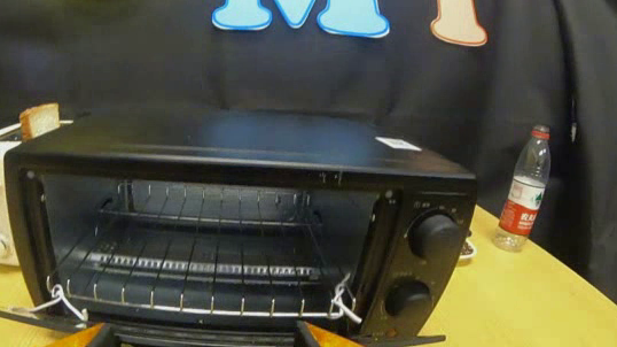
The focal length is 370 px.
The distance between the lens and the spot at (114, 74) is 22.4 inches.
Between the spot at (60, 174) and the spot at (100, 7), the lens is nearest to the spot at (60, 174).
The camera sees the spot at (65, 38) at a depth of 20.5 inches.
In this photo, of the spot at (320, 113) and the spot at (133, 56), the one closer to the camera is the spot at (133, 56).
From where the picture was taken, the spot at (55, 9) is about 19.5 inches away.
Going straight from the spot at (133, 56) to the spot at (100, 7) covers 5.2 inches.
